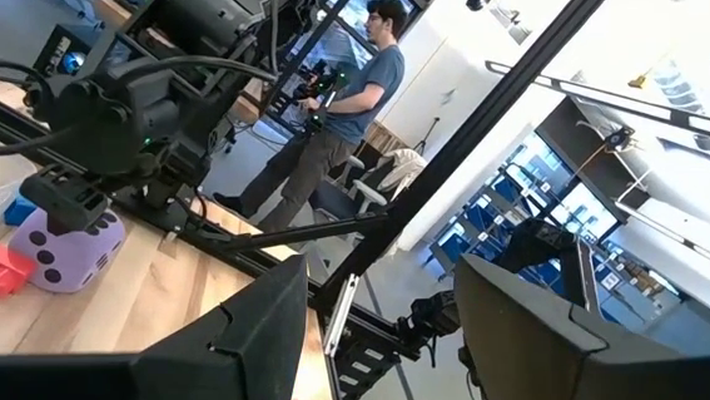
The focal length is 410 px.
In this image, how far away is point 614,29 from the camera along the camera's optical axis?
3.15 meters

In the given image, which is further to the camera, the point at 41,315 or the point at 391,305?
the point at 391,305

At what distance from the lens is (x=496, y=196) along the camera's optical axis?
4.65 metres

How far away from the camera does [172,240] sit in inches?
25.71

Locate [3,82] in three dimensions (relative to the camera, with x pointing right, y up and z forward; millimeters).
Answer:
(-598, 200, 676)

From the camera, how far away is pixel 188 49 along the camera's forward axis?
0.32m

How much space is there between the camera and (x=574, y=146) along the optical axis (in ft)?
15.88

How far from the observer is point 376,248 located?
74.8cm

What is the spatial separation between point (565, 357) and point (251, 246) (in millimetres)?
688

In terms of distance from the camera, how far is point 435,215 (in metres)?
4.57

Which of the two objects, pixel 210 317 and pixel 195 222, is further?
pixel 195 222

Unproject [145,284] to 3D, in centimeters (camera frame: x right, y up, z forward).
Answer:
(-28.1, -11.3, 53.9)

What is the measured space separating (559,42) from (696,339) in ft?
16.75

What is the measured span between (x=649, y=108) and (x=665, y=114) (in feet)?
0.38

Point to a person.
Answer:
(348, 98)

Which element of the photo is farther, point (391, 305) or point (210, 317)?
point (391, 305)

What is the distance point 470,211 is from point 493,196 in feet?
1.04

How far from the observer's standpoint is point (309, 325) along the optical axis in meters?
0.73
